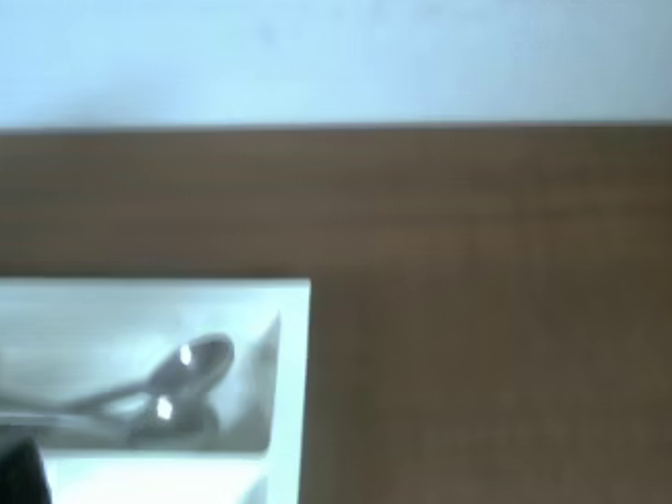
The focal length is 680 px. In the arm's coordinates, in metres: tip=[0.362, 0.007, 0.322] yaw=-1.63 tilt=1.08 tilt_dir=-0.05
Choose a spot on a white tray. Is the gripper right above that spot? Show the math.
White tray: at (32, 337)
Spot straight below the gripper: below the picture
Error right in the picture ≈ -0.237 m
Error up in the picture ≈ 0.188 m
Picture right, in the arm's axes = (cos(yaw), sin(yaw)) = (cos(-1.63), sin(-1.63)) = (-0.059, -0.998)
Picture up, in the arm's axes = (-sin(yaw), cos(yaw)) = (0.998, -0.059)
Move = error right × picture right + error up × picture up = -0.237 × (-0.059, -0.998) + 0.188 × (0.998, -0.059) = (0.202, 0.225) m
New position = tip + move = (0.362, 0.007) + (0.202, 0.225) = (0.564, 0.232) m
Distance to move = √(0.202² + 0.225²) = 0.302 m
Lined up (within 0.02 m)? 0.302 ≥ 0.02, so no
